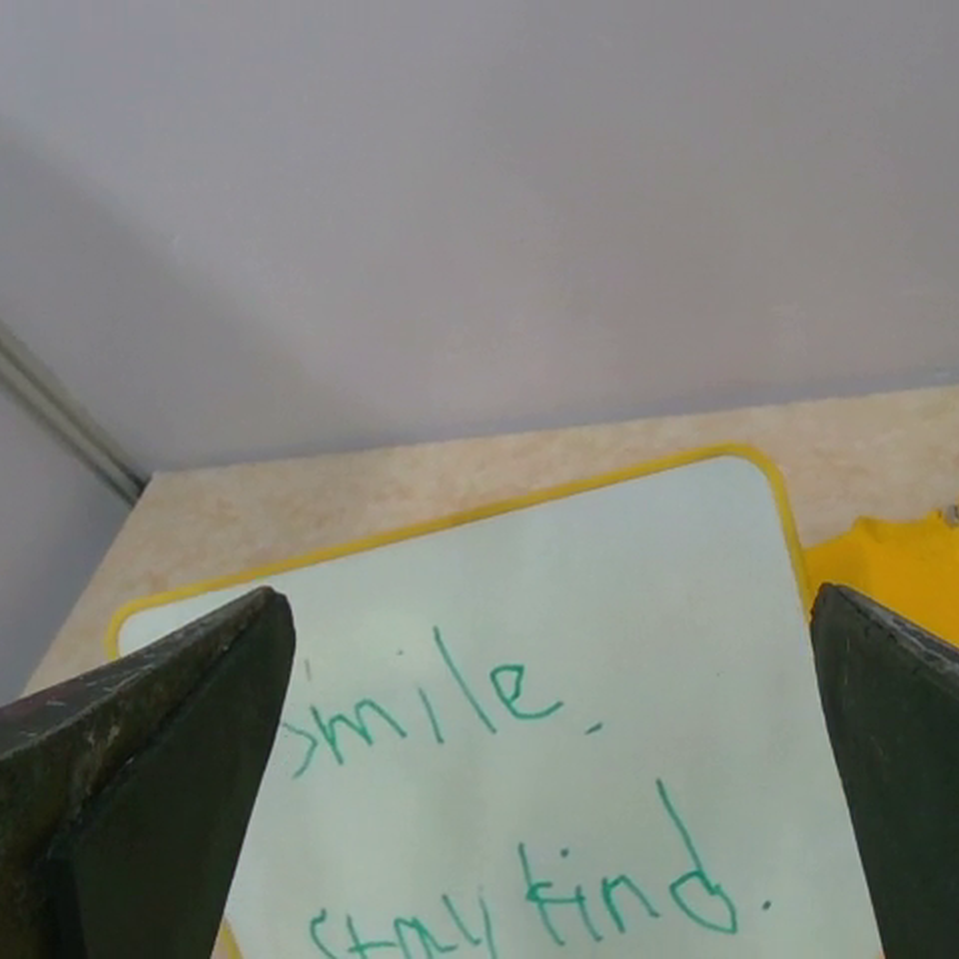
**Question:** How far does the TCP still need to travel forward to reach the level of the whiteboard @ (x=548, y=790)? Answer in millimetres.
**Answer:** Something like 79 millimetres.

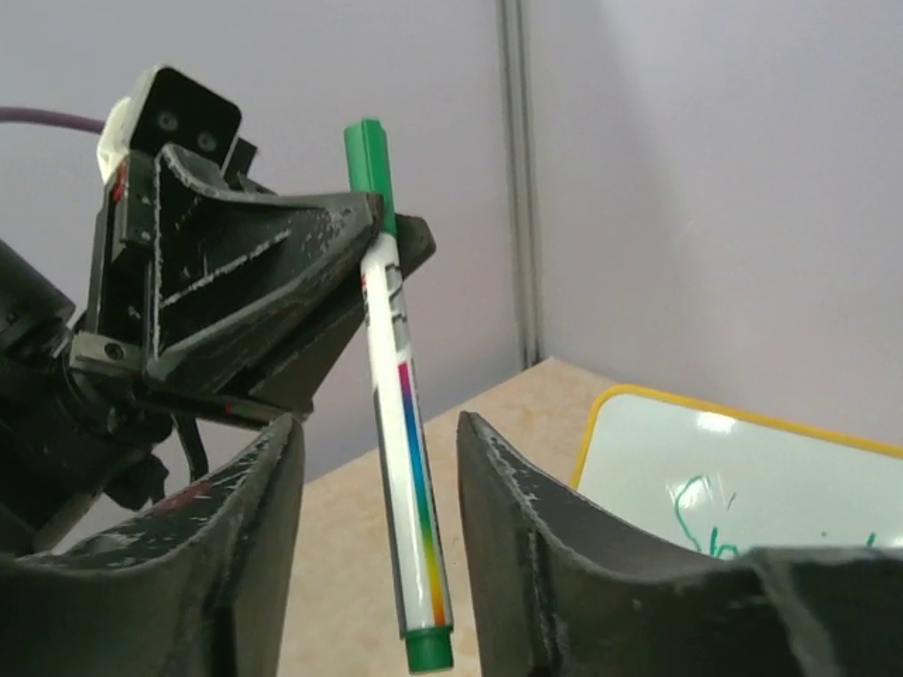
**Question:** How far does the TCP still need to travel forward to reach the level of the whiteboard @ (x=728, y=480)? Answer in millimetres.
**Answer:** Something like 100 millimetres.

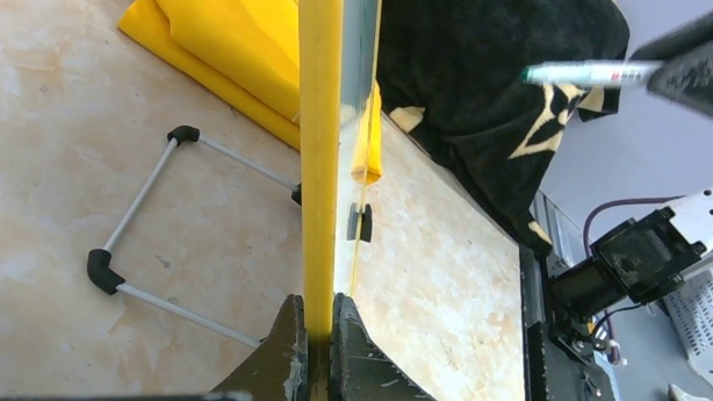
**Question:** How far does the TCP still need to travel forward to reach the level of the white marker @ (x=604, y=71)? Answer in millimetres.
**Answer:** Something like 134 millimetres.

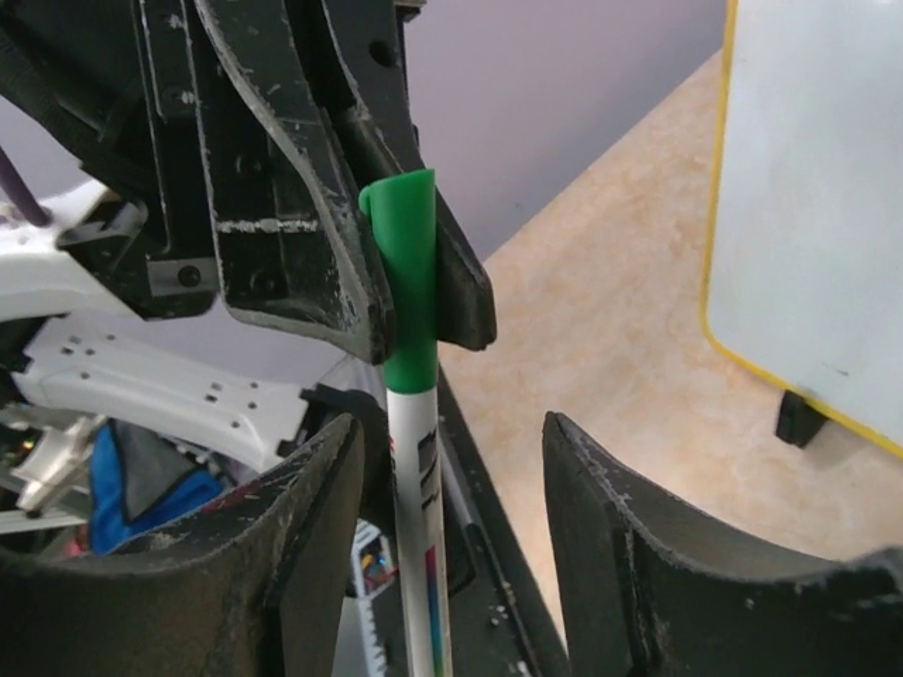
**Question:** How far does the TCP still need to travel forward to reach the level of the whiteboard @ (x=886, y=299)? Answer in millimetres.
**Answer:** Something like 125 millimetres.

